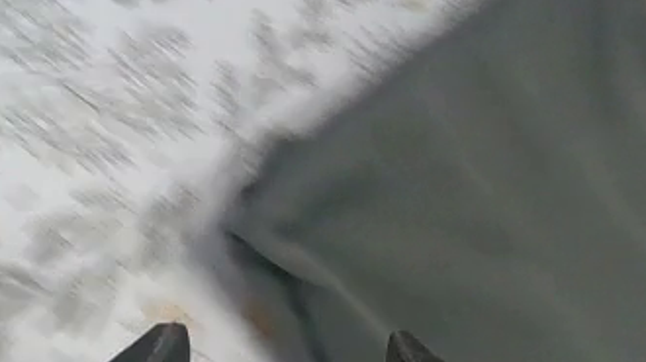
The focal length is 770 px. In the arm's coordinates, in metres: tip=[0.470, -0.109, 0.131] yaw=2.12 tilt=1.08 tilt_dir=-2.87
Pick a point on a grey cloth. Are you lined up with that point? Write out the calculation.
Grey cloth: at (519, 204)
Where the gripper would land, going straight down: (121, 346)
Gap right in the picture ≈ 0.174 m
Gap up in the picture ≈ 0.064 m
Picture right, in the arm's axes = (cos(yaw), sin(yaw)) = (cos(2.12), sin(2.12)) = (-0.522, 0.853)
Picture up, in the arm's axes = (-sin(yaw), cos(yaw)) = (-0.853, -0.522)
Move = gap right × picture right + gap up × picture up = 0.174 × (-0.522, 0.853) + 0.064 × (-0.853, -0.522) = (-0.145, 0.115) m
Goal = tip + move = (0.470, -0.109) + (-0.145, 0.115) = (0.325, 0.006) m
Length of the move = √((-0.145)² + 0.115²) = 0.185 m
Lined up (within 0.02 m)? 0.185 ≥ 0.02, so no
